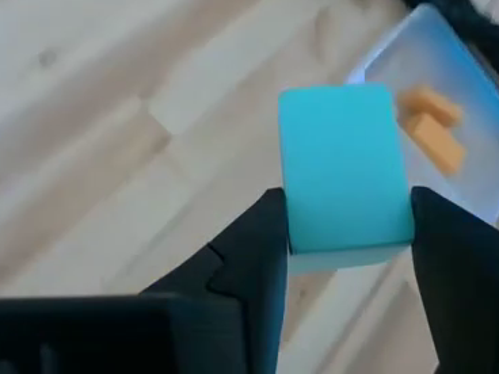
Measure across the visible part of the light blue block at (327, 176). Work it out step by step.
Actual size ~ 2.9 cm
Opposite edges: (283, 181), (403, 169)
Size in the image = sqrt((403 - 283)**2 + (181 - 169)**2) = 121 px
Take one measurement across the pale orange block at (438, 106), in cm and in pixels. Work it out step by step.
Actual size ~ 6.8 cm
Opposite edges: (400, 93), (462, 115)
Size in the image = sqrt((462 - 400)**2 + (115 - 93)**2) = 66 px
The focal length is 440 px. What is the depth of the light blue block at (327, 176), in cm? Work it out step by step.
Distance from the camera = focal length * actual size / size in the image = 440 * 2.9 / 121 = 10.5 cm
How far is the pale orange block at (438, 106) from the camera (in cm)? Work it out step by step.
Distance from the camera = focal length * actual size / size in the image = 440 * 6.8 / 66 = 45.3 cm
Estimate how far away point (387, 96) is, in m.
0.112
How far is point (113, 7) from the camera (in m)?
0.341
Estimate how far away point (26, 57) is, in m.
0.305
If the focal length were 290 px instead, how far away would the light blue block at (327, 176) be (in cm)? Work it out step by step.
Distance from the camera = focal length * actual size / size in the image = 290 * 2.9 / 121 = 7.0 cm
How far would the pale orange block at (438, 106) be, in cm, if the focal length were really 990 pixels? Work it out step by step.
Distance from the camera = focal length * actual size / size in the image = 990 * 6.8 / 66 = 102.0 cm
